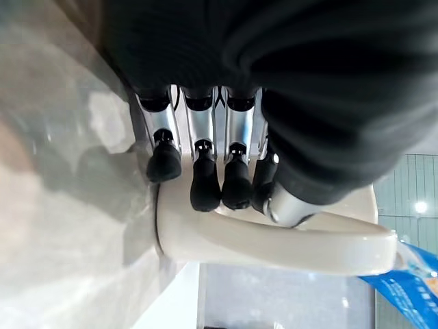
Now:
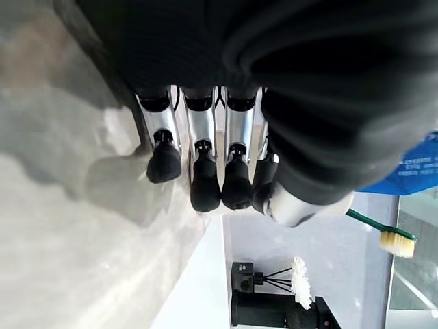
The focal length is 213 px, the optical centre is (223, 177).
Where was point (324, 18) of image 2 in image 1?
on the gripper
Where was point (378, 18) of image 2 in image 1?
on the gripper
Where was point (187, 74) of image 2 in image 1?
on the gripper
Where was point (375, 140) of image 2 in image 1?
on the gripper
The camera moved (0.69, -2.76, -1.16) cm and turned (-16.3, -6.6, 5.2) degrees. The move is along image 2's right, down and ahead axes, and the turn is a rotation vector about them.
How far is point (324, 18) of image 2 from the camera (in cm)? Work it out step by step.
Match in image 1: it moves with the camera, so can't triangulate
Estimated depth: about 4.0 cm
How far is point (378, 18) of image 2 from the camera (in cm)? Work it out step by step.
Match in image 1: it moves with the camera, so can't triangulate
Estimated depth: about 3.6 cm
